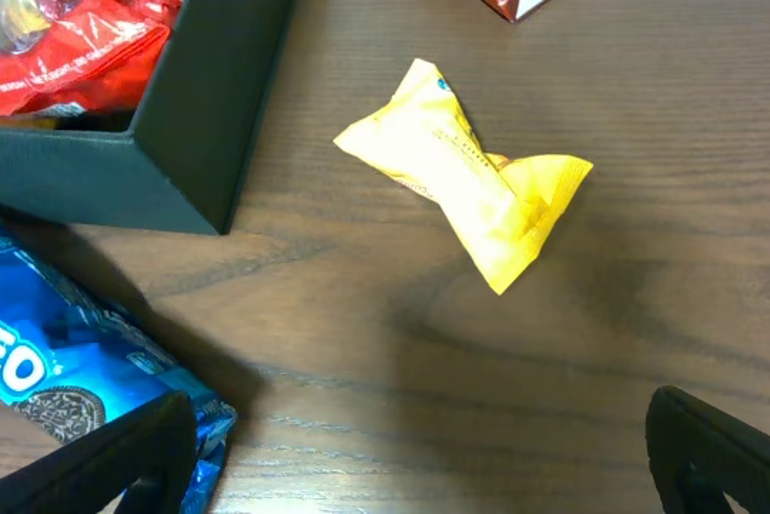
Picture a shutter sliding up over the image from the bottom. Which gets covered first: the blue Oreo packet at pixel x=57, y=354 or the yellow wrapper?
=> The blue Oreo packet
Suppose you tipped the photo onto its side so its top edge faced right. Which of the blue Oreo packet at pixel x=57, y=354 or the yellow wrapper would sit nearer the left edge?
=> The blue Oreo packet
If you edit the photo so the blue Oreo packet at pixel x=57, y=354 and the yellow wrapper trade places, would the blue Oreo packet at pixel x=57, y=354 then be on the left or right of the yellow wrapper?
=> Right
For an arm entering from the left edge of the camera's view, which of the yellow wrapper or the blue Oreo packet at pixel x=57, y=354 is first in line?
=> The blue Oreo packet
